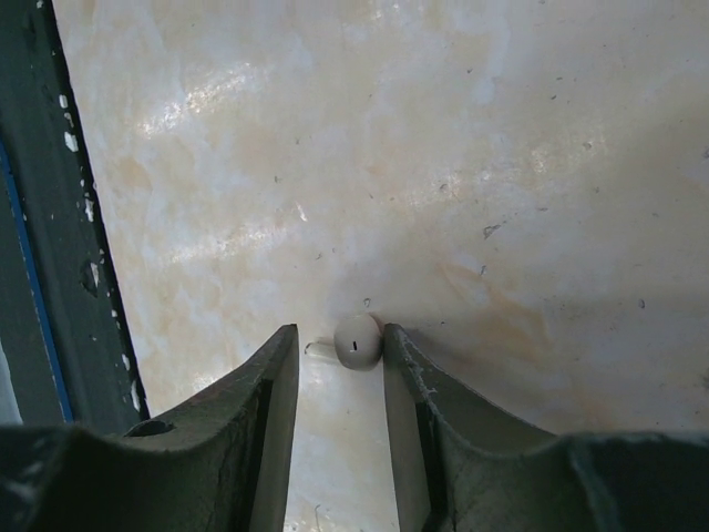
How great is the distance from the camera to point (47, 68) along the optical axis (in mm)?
226

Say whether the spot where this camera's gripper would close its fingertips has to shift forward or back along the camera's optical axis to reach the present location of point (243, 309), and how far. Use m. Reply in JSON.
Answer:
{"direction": "forward", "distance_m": 0.036}

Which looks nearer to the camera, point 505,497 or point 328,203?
point 505,497

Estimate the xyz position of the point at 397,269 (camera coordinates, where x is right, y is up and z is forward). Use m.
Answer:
(0.013, -0.001, 0.147)

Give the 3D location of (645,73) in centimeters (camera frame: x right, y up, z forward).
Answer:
(6.5, 4.3, 10.7)

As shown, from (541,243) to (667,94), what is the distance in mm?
43

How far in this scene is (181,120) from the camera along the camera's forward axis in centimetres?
18.6

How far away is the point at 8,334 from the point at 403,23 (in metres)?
0.283

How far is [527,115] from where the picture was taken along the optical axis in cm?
12.1

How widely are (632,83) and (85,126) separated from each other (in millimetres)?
218

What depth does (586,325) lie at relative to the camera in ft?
0.398

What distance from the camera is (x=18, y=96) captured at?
0.790 ft

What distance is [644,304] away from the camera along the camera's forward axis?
114 mm

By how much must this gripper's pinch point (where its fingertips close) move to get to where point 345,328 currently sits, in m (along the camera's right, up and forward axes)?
(0.001, 0.001, 0.009)

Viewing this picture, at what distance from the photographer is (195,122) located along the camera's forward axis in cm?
18.2

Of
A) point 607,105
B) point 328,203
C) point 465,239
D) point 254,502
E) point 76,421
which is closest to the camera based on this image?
point 254,502

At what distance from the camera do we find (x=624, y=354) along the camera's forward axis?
11.8 centimetres

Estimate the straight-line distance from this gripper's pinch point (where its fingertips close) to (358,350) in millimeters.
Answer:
10

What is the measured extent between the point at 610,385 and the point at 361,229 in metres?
0.082

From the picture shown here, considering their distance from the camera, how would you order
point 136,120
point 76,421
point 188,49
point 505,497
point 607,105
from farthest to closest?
point 76,421
point 136,120
point 188,49
point 607,105
point 505,497

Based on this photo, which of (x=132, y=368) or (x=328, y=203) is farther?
(x=132, y=368)

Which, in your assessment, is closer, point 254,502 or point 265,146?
point 254,502

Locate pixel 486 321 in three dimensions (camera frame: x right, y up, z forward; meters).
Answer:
(0.037, -0.016, 0.135)

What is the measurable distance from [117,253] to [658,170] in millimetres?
213

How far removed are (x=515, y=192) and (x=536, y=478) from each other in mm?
99

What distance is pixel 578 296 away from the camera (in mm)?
121

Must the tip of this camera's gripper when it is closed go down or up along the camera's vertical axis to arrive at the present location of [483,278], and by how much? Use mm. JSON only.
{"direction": "up", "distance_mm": 18}
